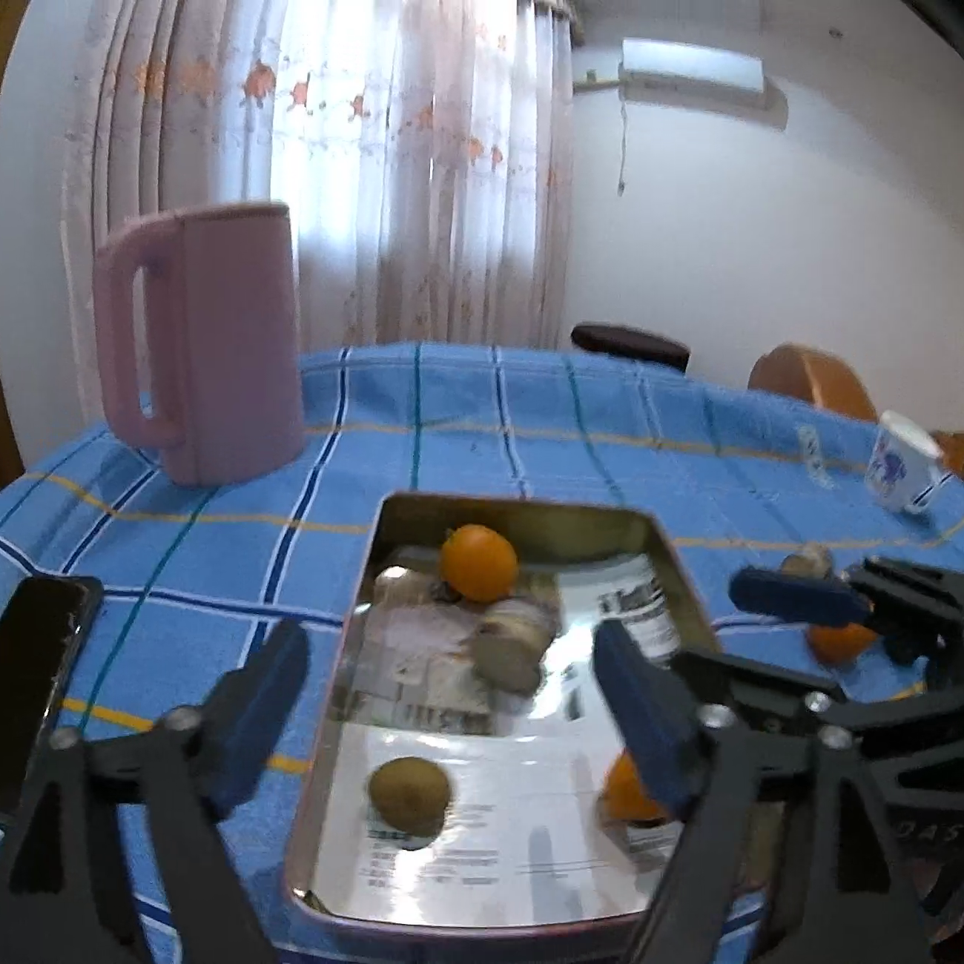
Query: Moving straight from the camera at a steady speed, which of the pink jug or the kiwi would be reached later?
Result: The pink jug.
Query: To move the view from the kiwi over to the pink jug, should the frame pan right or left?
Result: Left.
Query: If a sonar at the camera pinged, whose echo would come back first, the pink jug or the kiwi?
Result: The kiwi.
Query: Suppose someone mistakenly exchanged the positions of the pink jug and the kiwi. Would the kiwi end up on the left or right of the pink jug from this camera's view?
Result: Left.
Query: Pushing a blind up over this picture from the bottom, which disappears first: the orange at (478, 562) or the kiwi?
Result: The kiwi.
